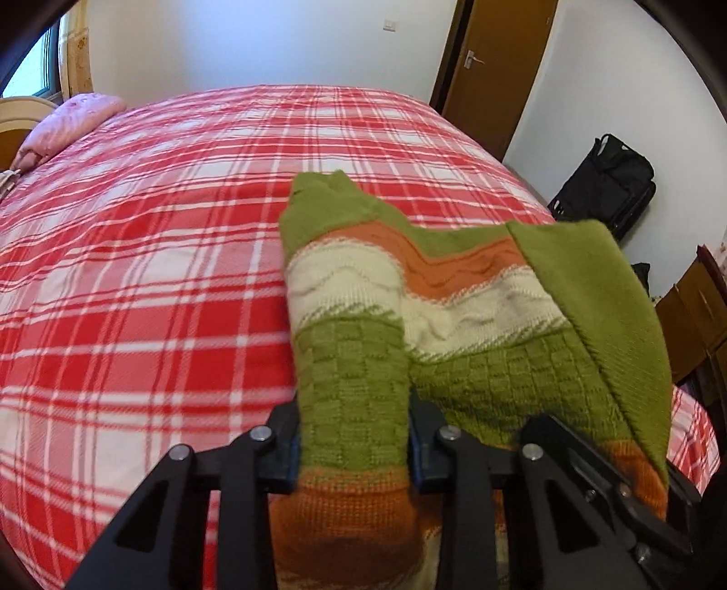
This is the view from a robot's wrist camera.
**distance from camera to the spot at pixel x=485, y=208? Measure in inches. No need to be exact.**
about 13in

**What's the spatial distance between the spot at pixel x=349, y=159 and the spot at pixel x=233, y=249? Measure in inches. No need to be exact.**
about 9in

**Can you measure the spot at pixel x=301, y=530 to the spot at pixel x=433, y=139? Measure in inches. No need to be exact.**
about 24in

